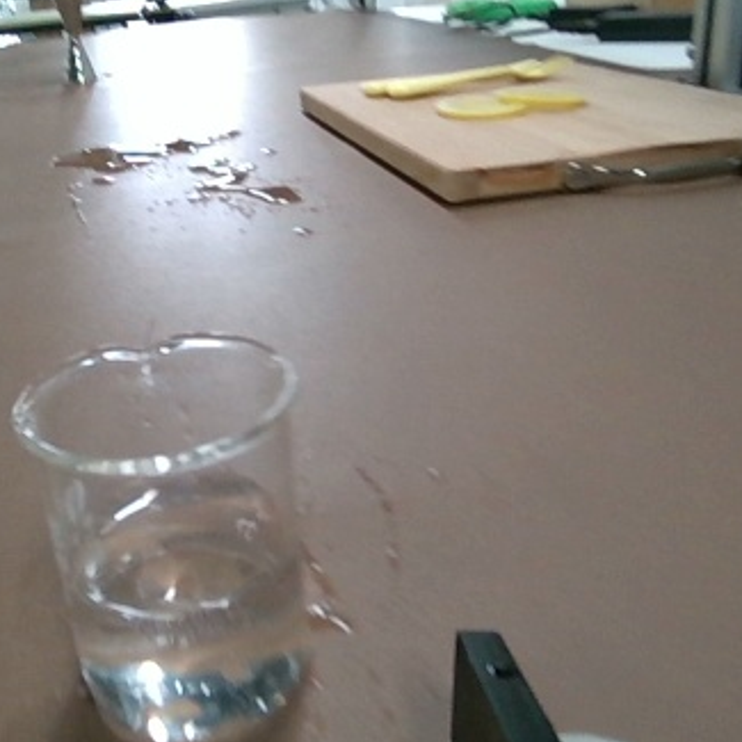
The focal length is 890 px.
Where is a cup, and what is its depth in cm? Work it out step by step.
Location: (213, 560)
Edge pixels: (54, 546), (298, 535)
Size in the image = √((298 − 54)² + (546 − 535)²) = 244 px
Physical size ≈ 5.6 cm
Depth = focal length × physical size ÷ size in the image = 890 × 5.6 ÷ 244 = 20.4 cm
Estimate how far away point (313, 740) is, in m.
0.152
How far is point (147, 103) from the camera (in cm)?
83.7
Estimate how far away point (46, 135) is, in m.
0.725
